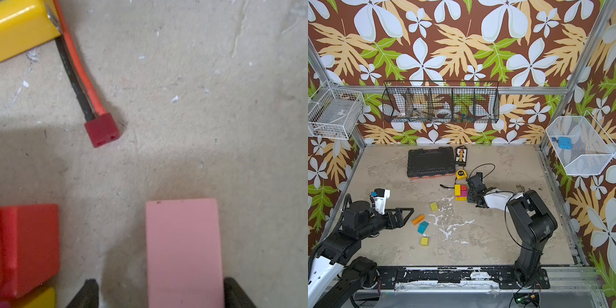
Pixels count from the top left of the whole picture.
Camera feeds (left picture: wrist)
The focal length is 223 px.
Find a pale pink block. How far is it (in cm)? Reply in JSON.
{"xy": [184, 270], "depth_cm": 8.4}
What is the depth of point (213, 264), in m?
0.09
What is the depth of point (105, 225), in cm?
10.6
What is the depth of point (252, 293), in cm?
9.8
